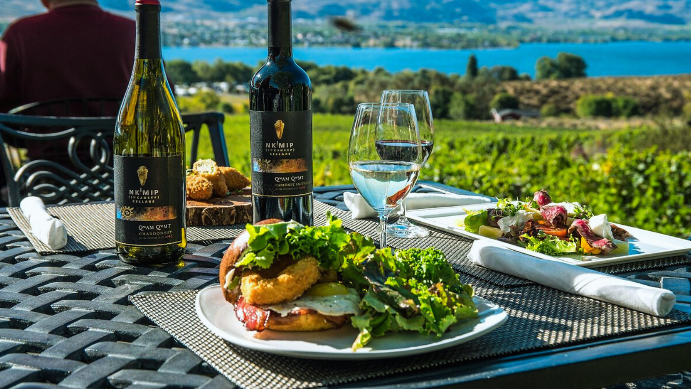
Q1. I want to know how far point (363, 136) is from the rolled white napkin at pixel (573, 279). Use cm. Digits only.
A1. 29.1

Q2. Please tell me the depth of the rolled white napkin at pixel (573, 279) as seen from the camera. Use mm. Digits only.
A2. 1125

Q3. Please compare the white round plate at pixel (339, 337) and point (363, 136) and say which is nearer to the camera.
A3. white round plate at pixel (339, 337)

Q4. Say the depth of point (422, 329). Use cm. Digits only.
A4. 95.8

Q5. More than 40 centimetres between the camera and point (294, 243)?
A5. yes

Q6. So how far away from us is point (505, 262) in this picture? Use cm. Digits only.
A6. 119.7

